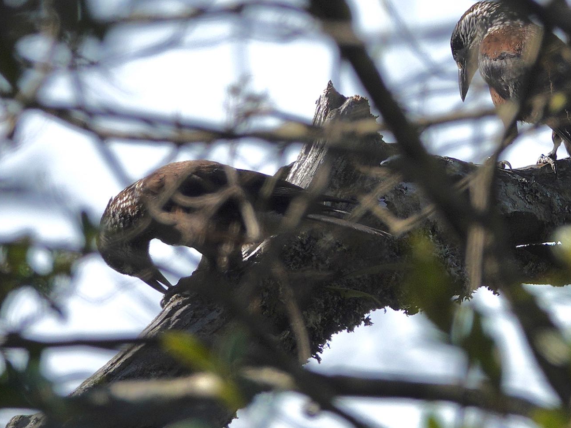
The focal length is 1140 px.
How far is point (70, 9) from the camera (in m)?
0.581
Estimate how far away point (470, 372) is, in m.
0.510
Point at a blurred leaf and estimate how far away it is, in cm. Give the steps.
Location: (429, 283)
Opposite edges: (413, 234), (444, 332)
Apparent span = √((444 − 413)² + (332 − 234)²) = 103 px
Physical span ≈ 4.6 cm
Depth = focal length × physical span ÷ apparent span = 1140 × 4.6 ÷ 103 = 50.9 cm
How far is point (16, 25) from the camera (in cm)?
57.4
